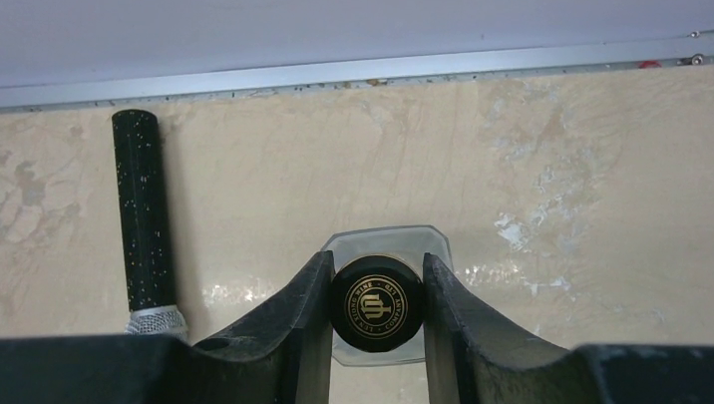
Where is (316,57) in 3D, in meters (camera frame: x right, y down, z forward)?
(-0.039, -0.143, 0.435)

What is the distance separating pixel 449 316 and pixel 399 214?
0.315 metres

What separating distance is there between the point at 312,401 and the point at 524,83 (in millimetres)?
399

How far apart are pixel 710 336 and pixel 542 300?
0.490 feet

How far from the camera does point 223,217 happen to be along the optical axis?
0.424m

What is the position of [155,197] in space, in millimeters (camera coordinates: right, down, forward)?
(-183, -4, 405)

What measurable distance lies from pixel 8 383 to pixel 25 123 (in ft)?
1.761

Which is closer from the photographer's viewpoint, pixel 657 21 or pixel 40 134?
pixel 657 21

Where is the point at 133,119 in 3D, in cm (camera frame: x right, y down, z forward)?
(-20.6, -7.6, 41.1)

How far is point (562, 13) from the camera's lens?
1.221ft

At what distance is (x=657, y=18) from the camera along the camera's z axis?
0.381m

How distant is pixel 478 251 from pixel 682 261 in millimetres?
185

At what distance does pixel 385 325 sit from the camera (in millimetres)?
118

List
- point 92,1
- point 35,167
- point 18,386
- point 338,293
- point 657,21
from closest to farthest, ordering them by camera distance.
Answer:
point 18,386, point 338,293, point 92,1, point 657,21, point 35,167

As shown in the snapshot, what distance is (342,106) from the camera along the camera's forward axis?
0.427 m

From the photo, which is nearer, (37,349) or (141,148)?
(37,349)

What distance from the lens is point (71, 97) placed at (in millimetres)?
463

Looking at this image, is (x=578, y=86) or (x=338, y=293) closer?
(x=338, y=293)

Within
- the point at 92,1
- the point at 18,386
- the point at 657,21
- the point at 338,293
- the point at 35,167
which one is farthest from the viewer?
the point at 35,167

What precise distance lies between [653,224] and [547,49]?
19.4cm

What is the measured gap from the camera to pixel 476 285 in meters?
0.389

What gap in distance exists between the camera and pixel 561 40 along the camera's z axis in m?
0.410

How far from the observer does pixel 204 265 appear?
420mm
